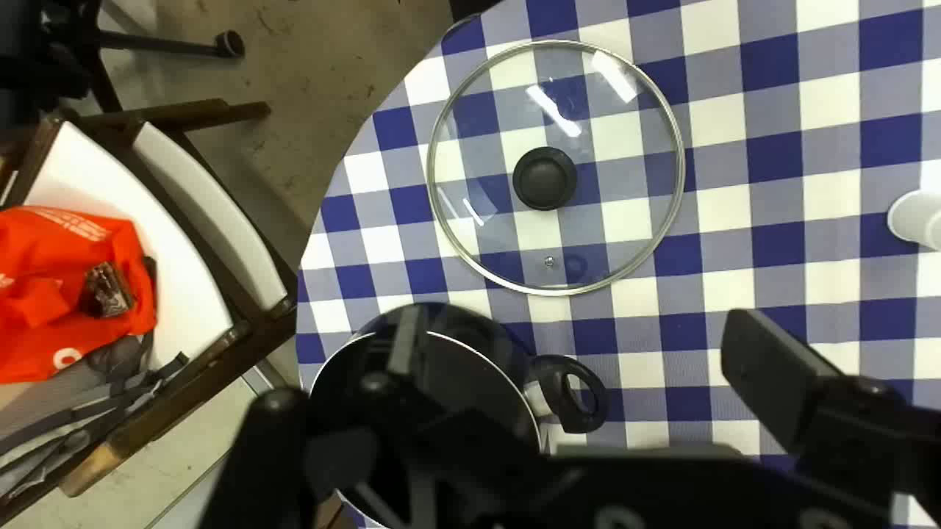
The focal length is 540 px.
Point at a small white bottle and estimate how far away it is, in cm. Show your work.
Pixel: (916, 219)
Edges: (913, 191), (913, 242)
Size in pixels = 242 - 191 = 51 px
Actual size: about 4.4 cm
Depth = focal length * actual size / size in pixels = 540 * 4.4 / 51 = 46.6 cm
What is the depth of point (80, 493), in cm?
84.6
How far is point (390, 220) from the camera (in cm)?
60.4
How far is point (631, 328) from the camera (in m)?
0.56
